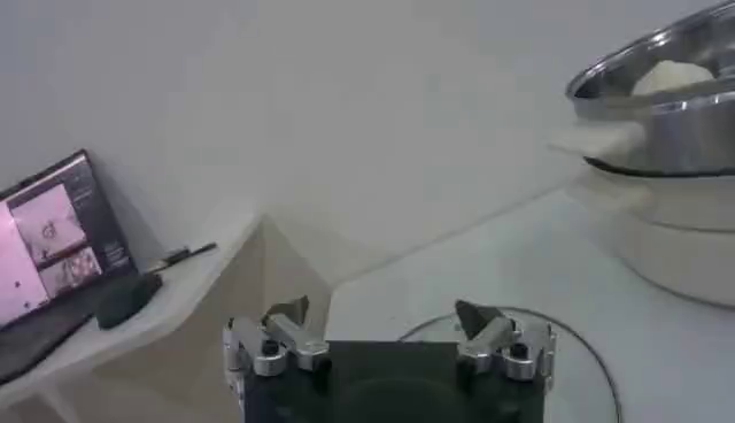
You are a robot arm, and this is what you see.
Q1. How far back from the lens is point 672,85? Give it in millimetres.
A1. Estimated at 394 millimetres.

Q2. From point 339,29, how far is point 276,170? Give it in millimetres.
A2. Around 265 millimetres, point to point.

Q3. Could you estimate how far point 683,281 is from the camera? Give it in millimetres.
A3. I'd say 360 millimetres.

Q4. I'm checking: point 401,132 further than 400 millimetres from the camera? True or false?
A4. true

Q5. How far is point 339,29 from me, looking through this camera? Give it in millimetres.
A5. That's 613 millimetres.

